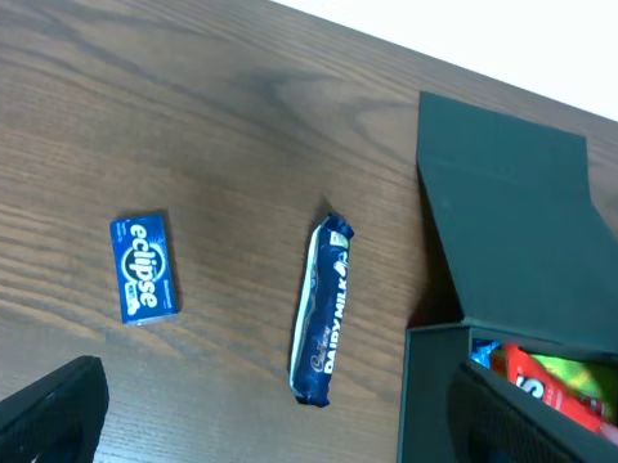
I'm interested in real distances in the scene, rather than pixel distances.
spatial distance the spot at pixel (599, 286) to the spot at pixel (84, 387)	40.3 centimetres.
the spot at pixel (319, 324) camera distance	32.0 centimetres.
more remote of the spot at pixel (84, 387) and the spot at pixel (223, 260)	The spot at pixel (223, 260).
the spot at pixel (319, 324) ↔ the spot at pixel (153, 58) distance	27.5 centimetres.
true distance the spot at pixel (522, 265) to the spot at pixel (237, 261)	23.2 centimetres.
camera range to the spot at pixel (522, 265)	35.5 centimetres.
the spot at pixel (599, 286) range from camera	36.6 centimetres.
